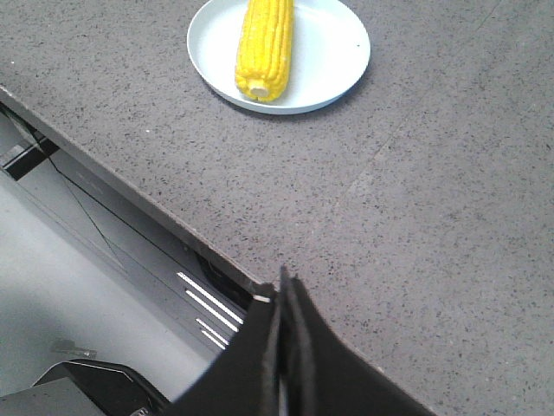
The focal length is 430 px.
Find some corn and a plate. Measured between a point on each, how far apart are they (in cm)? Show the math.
Corn: at (262, 68), depth ≈ 37.4 cm
Plate: at (331, 48), depth ≈ 45.1 cm
Gap across the image ≈ 8.4 cm
Depth gap = 45.1 - 37.4 = 7.7 cm
Total distance = √(gap across the image² + depth gap²) = √(8.4² + 7.7²) = 11.4 cm
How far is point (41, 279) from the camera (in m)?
1.177
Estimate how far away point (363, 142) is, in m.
0.393
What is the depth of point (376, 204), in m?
0.361
